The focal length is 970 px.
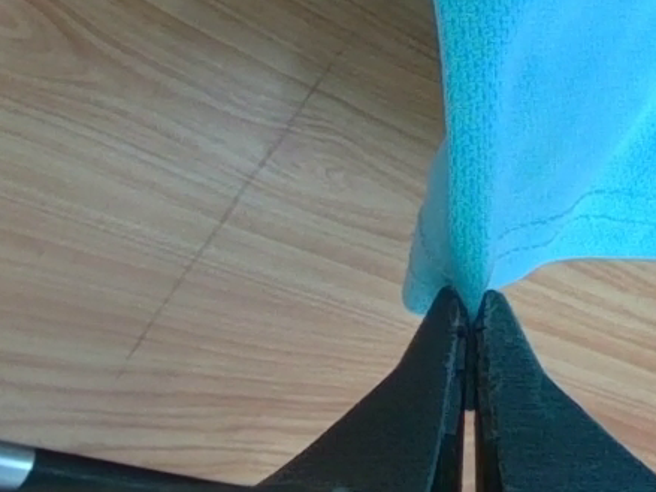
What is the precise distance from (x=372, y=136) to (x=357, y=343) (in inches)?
2.08

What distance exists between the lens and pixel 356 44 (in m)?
0.183

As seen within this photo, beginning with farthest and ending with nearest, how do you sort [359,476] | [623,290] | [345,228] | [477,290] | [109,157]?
1. [623,290]
2. [345,228]
3. [109,157]
4. [477,290]
5. [359,476]

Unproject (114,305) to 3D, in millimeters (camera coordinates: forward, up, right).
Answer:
(201, -11, -41)

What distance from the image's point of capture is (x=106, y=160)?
0.602 feet

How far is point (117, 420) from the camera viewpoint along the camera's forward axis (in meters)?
0.217

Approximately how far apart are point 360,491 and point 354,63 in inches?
4.80

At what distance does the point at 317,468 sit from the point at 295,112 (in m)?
0.115

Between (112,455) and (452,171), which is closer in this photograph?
(452,171)

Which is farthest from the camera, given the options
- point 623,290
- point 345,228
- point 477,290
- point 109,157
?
point 623,290

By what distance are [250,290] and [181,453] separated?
0.045 metres

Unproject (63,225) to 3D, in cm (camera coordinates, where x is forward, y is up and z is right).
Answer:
(18.8, 0.4, -4.8)

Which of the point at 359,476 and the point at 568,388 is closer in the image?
the point at 359,476

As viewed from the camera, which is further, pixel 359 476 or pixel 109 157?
pixel 109 157

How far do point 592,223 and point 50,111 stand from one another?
4.58 inches

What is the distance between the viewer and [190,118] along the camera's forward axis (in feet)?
0.601

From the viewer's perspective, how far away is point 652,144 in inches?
8.19

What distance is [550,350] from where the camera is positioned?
245 mm

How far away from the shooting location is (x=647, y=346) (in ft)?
0.837

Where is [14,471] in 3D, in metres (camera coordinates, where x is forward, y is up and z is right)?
(0.214, -0.046, -0.063)

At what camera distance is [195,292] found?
20.5 centimetres

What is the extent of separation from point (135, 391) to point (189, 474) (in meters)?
0.030

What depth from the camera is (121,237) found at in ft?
0.633
